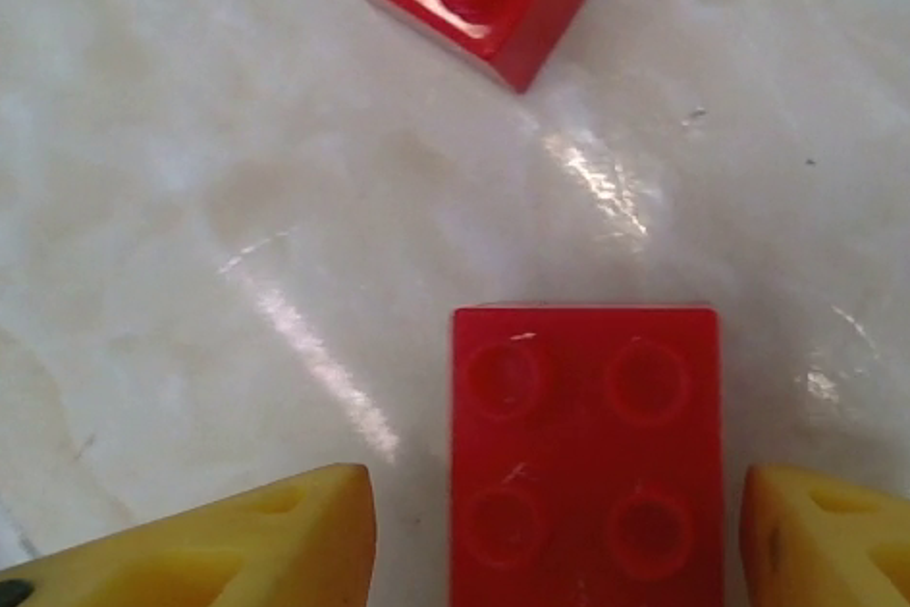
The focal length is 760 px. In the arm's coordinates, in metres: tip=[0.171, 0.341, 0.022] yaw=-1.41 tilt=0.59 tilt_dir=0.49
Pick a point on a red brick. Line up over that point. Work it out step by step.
Red brick: pixel (588, 440)
Spot straight below the gripper: (558, 502)
Error right in the image ≈ 0.005 m
Error up in the image ≈ 0.008 m
Image right, in the arm's axes = (cos(yaw), sin(yaw)) = (cos(-1.41), sin(-1.41)) = (0.160, -0.987)
Image up, in the arm's axes = (-sin(yaw), cos(yaw)) = (0.987, 0.160)
Move = error right × image right + error up × image up = 0.005 × (0.160, -0.987) + 0.008 × (0.987, 0.160) = (0.009, -0.004) m
Target = tip + move = (0.171, 0.341) + (0.009, -0.004) = (0.180, 0.337) m
Length of the move = √(0.009² + (-0.004)²) = 0.010 m
Lined up to begin with (within 0.02 m)? 0.010 < 0.02, so yes
